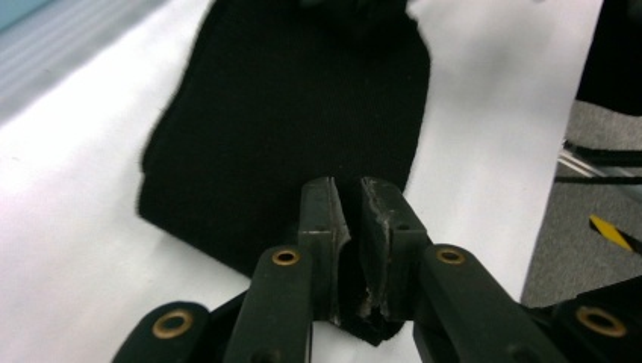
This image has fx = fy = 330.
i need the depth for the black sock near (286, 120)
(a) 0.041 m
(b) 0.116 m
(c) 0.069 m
b

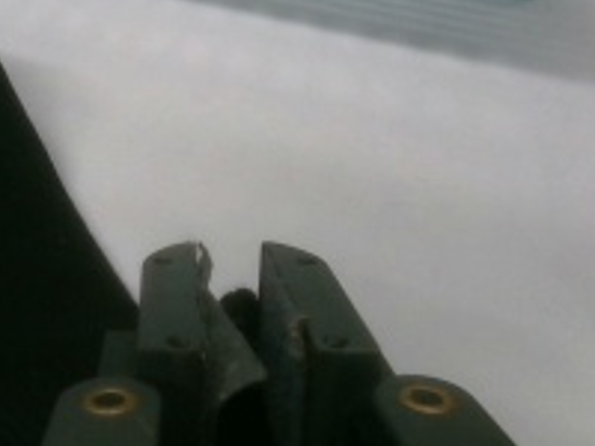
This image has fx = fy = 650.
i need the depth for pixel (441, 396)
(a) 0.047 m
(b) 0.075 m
b

